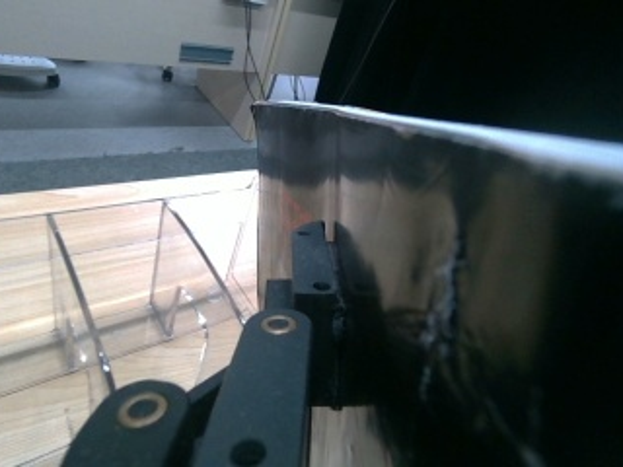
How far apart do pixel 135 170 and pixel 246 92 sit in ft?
2.083

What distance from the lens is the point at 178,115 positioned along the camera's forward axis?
75.17 inches

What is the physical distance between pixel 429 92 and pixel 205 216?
1.550 meters

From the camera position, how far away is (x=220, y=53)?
1.609 metres

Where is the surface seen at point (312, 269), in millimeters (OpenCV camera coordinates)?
(0, 8, 90)

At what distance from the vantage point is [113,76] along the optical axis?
1.989 metres

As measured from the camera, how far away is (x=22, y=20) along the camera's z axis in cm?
119.4

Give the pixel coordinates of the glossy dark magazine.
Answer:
(481, 292)

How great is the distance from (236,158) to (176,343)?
58.75 inches

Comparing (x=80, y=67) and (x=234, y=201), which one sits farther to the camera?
(x=80, y=67)

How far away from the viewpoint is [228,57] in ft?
5.375

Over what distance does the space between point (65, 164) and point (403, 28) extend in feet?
4.280

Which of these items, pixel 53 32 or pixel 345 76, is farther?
pixel 345 76

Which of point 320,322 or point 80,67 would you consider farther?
point 80,67

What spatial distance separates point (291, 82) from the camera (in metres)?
2.080

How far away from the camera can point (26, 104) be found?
158.9 centimetres

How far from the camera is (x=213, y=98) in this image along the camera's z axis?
2098 millimetres

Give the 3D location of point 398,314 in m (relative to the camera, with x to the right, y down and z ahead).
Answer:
(0.014, 0.014, 0.072)

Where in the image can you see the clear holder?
(74, 300)
